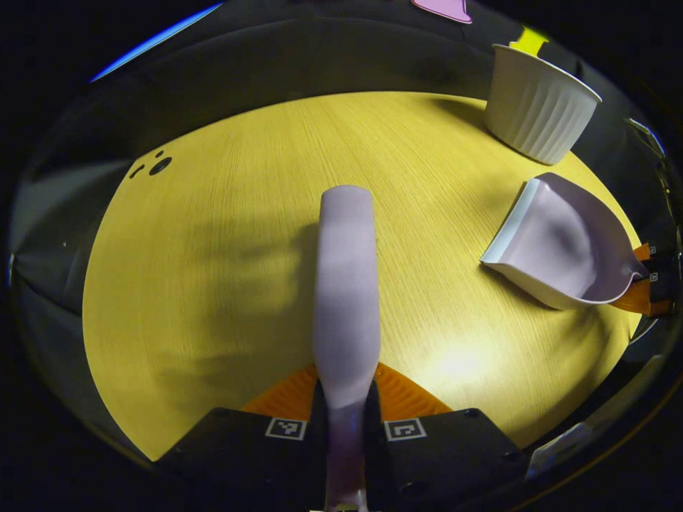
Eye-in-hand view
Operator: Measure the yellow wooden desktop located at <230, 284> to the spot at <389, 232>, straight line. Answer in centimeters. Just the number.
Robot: 14.7
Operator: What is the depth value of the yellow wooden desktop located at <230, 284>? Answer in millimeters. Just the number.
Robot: 176
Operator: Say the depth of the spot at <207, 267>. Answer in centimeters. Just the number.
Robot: 18.5
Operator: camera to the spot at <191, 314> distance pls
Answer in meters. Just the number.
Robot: 0.164
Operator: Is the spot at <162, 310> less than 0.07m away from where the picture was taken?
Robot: no
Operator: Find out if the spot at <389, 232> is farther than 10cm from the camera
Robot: yes
